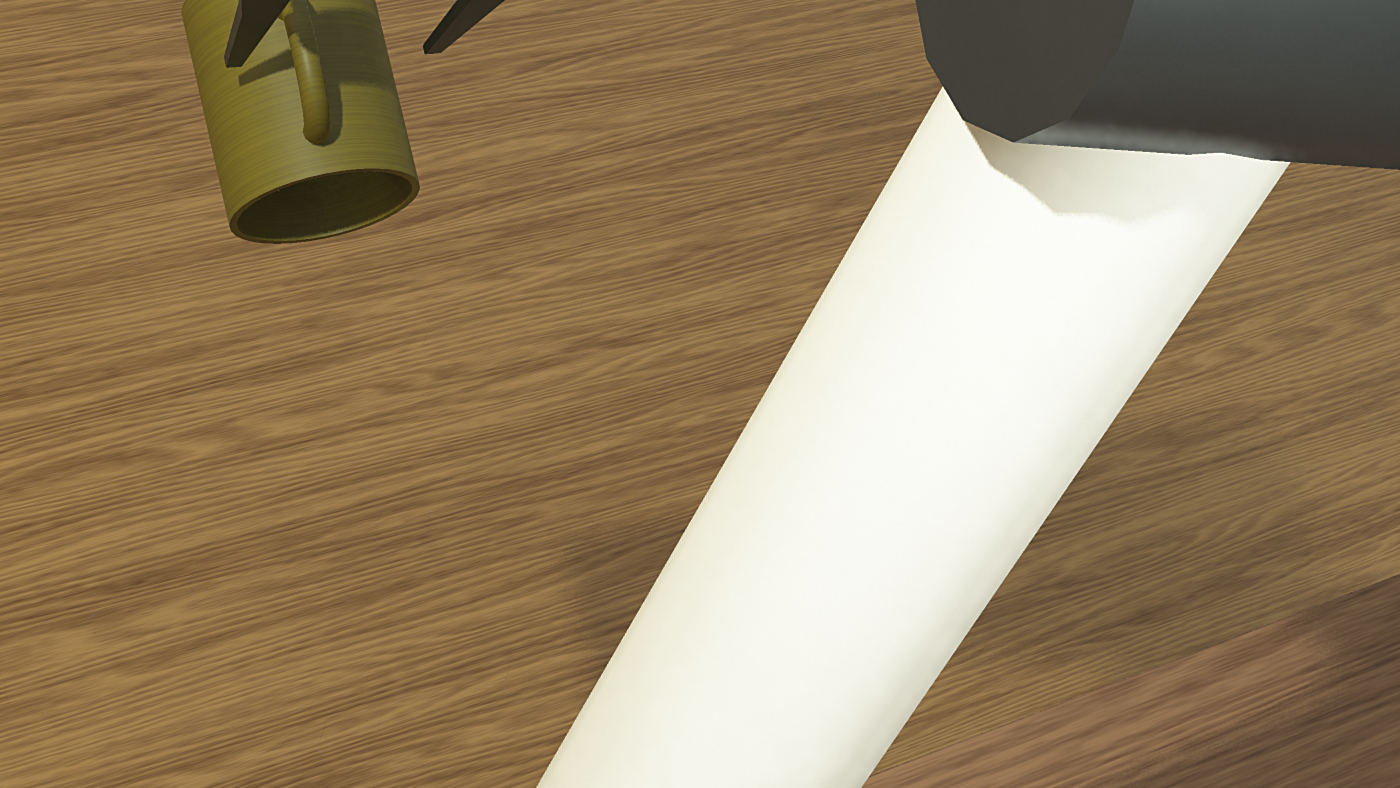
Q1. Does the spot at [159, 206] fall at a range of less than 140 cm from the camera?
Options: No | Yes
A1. No

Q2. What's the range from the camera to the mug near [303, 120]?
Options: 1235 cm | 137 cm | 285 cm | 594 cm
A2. 137 cm

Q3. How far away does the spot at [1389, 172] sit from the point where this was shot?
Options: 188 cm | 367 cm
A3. 367 cm

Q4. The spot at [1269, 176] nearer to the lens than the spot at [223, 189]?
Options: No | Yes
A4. Yes

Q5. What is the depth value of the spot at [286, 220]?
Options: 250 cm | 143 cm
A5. 143 cm

